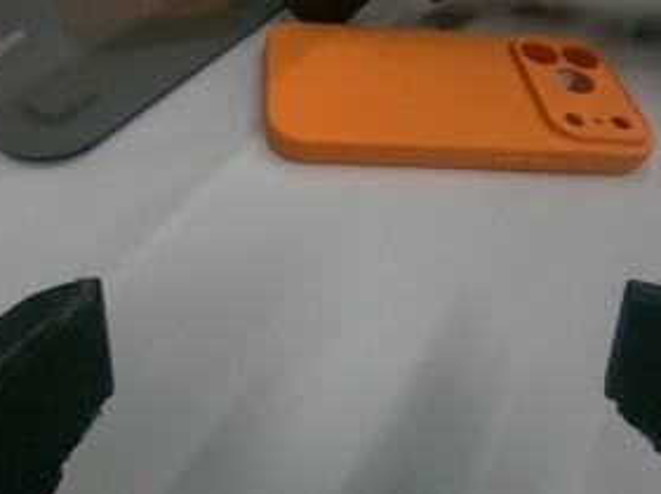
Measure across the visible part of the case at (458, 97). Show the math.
Actual size: about 14.9 cm
Endpoints: (267, 91), (636, 104)
Apparent size = sqrt((636 - 267)^2 + (104 - 91)^2) = 369 px
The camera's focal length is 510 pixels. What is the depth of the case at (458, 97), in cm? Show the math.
Depth = focal length * actual size / apparent size = 510 * 14.9 / 369 = 20.6 cm
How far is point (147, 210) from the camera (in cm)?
16.8
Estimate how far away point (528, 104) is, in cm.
20.2
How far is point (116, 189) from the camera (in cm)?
17.2
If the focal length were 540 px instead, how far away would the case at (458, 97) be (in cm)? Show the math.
Depth = focal length * actual size / apparent size = 540 * 14.9 / 369 = 21.8 cm
